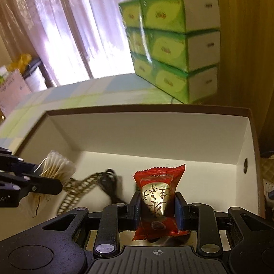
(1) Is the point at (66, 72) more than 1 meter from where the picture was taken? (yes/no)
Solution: Yes.
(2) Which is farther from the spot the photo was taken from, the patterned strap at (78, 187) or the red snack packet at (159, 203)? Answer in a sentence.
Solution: That would be the patterned strap.
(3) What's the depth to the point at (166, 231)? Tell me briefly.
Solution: About 0.115 meters.
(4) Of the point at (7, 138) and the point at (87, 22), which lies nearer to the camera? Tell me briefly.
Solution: the point at (7, 138)
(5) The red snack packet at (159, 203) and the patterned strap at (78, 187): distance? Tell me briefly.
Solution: Straight line: 0.232 meters.
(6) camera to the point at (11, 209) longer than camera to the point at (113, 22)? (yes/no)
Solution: No.
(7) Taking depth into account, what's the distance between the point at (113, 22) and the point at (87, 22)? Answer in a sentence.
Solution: It's about 0.212 meters.
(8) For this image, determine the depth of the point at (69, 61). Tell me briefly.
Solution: Approximately 1.433 meters.
